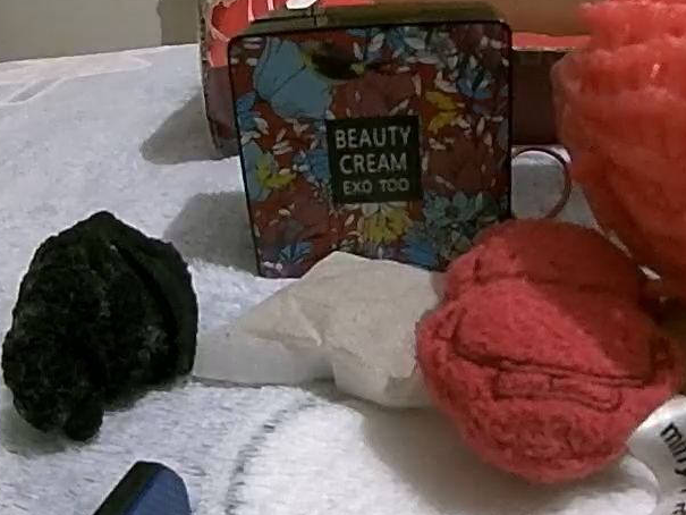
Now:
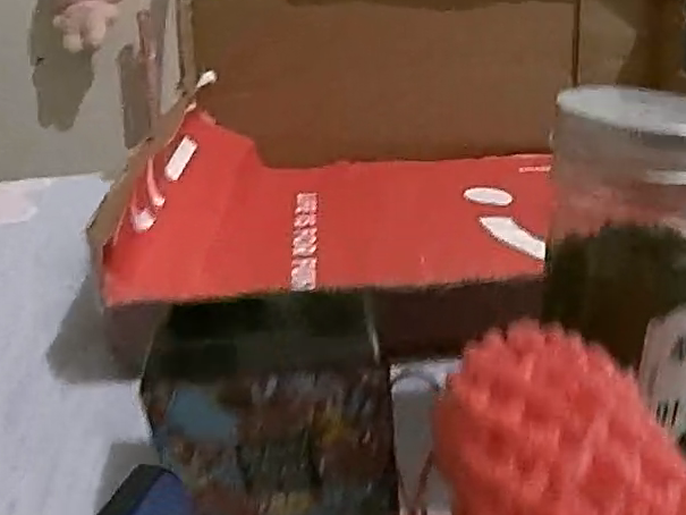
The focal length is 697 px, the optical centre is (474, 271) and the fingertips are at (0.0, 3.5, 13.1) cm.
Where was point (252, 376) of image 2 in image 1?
[355, 30]
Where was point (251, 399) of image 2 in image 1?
[351, 62]
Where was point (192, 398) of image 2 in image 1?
[284, 57]
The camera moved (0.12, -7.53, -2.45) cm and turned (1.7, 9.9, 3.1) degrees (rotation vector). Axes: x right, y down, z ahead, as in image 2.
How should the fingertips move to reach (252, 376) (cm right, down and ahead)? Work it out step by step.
In image 1: (355, 30)
Lens distortion: significant, but it mostly cancels in the depth
Without the rotation = (355, 30) rotated by (-1.7, -9.9, -3.1) degrees = (215, 52)
Parallax in y = 52 − 376 = -324 px
Pixels from centre = 52 − 271 = -219 px
Depth = (focal length × move down − pixels from centre × move ahead) / parallax = (697 × (-7.53) − (-219) × (-2.45)) / (-324) = (-5248.41 − 536.55) / (-324) = -5784.96 / (-324) = 17.9 cm
Right of the camera ≈ -6.0 cm
Down from the camera ≈ 2.8 cm
From the fingertips = (right, down, depth) − fingertips = (-6.0, 2.8, 17.9) − (0.0, 3.5, 13.1) = (-6.0, -0.7, 4.8) cm
Would the fingertips close on that exact spot? no
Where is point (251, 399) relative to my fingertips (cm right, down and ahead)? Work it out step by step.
In image 1: (351, 62)
Lens distortion: small
Without the rotation = (351, 62) rotated by (-1.7, -9.9, -3.1) degrees = (212, 85)
Parallax in y = 85 − 399 = -314 px
Pixels from centre = 85 − 271 = -186 px
Depth = (focal length × move down − pixels from centre × move ahead) / parallax = (697 × (-7.53) − (-186) × (-2.45)) / (-314) = (-5248.41 − 455.7) / (-314) = -5704.11 / (-314) = 18.2 cm
Right of the camera ≈ -6.1 cm
Down from the camera ≈ 3.5 cm
From the fingertips = (right, down, depth) − fingertips = (-6.1, 3.5, 18.2) − (0.0, 3.5, 13.1) = (-6.1, 0.0, 5.1) cm
Would the fingertips close on that exact spot? no
